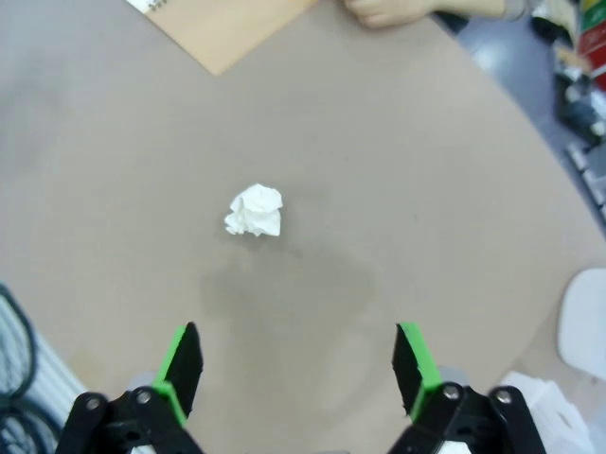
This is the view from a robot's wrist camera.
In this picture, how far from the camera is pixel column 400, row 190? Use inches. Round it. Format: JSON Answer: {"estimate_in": 13}
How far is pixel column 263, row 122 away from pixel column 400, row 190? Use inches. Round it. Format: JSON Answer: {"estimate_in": 6}
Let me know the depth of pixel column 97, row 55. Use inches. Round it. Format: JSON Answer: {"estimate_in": 12}
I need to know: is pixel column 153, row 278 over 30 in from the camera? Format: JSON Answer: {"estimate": false}
